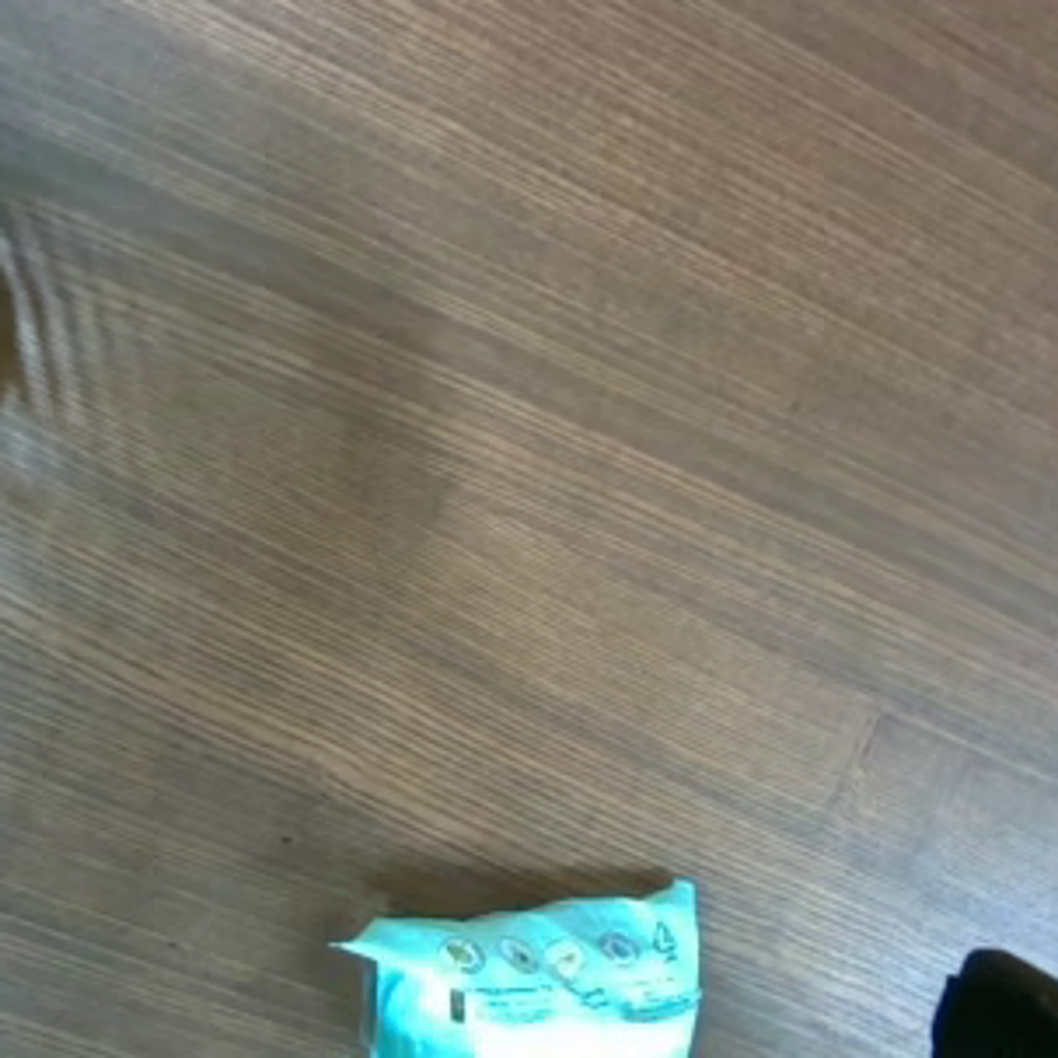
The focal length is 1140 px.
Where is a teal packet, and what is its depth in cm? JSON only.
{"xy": [529, 1031], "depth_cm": 31.1}
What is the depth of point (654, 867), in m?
0.362
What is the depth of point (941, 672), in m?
0.377
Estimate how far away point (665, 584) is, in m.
0.358
